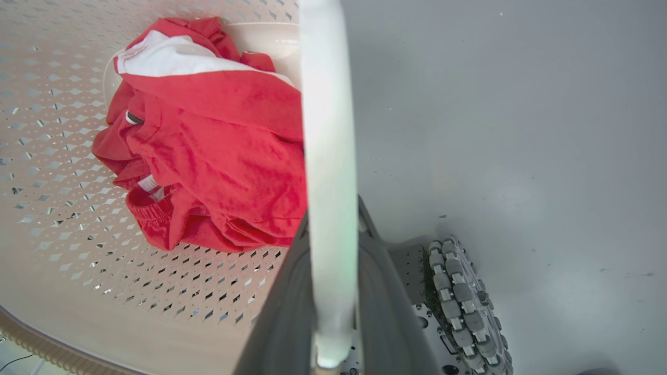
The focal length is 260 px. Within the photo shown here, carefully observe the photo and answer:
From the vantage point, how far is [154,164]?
0.225 meters

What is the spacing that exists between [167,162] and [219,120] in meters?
0.063

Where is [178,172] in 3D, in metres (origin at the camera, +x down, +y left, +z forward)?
(-0.011, 0.129, 0.216)

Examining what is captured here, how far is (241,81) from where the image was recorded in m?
0.184

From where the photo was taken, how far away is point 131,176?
0.256 metres

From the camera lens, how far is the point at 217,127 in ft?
0.663

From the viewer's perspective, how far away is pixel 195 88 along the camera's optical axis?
0.188 m

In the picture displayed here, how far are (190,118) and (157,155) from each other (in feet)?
0.149

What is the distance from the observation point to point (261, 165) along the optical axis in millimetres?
206

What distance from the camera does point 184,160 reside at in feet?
0.709

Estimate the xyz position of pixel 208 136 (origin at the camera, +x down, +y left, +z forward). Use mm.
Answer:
(-39, 99, 205)

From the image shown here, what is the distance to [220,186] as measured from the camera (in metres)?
0.214

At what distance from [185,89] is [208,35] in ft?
0.218

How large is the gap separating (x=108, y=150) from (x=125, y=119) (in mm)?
42

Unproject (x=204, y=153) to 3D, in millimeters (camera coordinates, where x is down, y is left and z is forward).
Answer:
(-26, 103, 209)

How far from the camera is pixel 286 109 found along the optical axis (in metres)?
0.196

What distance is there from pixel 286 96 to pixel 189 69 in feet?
0.239
